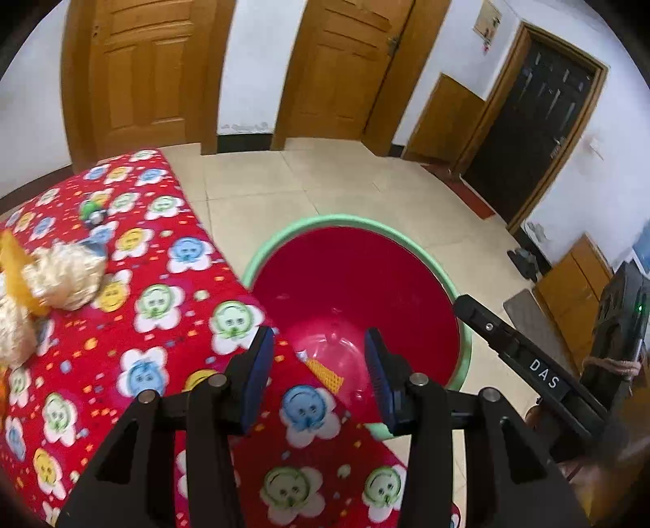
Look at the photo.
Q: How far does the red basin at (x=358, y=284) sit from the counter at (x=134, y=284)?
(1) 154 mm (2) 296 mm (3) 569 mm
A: 2
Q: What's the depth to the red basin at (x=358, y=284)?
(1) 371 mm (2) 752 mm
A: 1
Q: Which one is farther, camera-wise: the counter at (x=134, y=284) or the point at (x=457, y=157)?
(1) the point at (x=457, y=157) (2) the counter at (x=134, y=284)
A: 1
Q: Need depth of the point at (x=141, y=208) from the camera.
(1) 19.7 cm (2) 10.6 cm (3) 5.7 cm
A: 1
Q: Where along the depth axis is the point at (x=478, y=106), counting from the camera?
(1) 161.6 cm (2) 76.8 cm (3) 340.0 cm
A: 1
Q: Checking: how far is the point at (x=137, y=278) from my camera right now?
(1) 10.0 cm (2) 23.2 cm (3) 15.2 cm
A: 3
